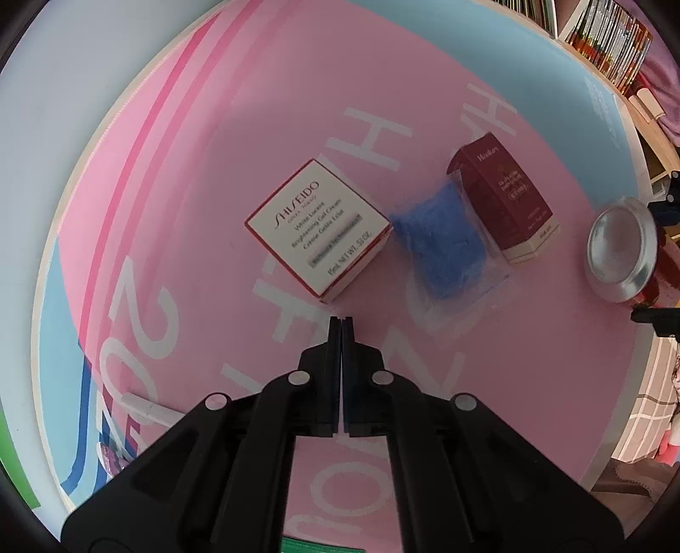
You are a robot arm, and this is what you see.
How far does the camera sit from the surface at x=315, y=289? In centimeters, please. Around 9.0 centimeters
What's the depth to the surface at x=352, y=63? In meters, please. Around 0.159 meters
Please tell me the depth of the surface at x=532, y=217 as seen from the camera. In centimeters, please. Around 10.3 centimeters
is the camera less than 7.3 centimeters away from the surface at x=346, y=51 No
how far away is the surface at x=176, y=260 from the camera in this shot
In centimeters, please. Around 13.4 centimeters
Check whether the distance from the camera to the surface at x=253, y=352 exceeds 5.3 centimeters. Yes
